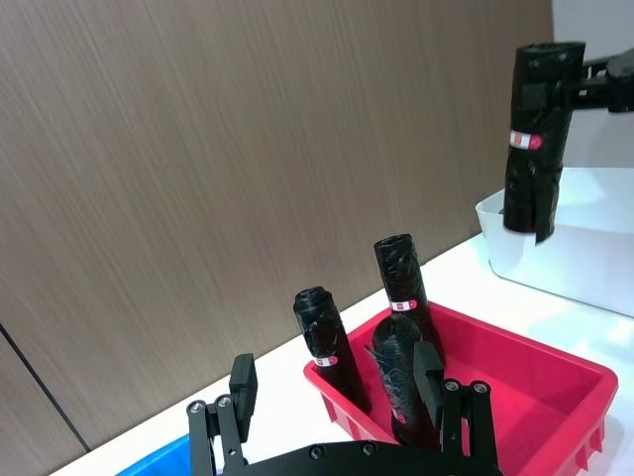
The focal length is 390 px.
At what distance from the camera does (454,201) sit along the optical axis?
2.383ft

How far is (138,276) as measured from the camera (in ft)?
1.652

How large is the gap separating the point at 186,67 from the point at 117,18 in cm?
8.9

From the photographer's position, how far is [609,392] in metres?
0.296

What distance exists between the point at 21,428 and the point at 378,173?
59.3 cm

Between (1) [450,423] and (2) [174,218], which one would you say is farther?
(2) [174,218]

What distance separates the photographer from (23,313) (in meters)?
0.452

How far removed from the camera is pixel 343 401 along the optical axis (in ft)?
1.225

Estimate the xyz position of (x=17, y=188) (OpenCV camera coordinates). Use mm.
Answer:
(-337, -49, 432)

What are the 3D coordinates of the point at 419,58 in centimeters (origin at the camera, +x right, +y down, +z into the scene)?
(16.6, -28.6, 63.8)

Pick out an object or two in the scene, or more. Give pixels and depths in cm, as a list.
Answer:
- roll (535, 139): 31.4 cm
- white box (580, 273): 47.2 cm

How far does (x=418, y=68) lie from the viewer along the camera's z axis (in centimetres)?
64.1

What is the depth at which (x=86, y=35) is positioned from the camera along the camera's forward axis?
437 mm

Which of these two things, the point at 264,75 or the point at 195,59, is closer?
the point at 195,59

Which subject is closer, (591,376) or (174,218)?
(591,376)

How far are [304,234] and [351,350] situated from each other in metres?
0.225

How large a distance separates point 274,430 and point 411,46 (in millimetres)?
596

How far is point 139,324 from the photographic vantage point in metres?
0.512
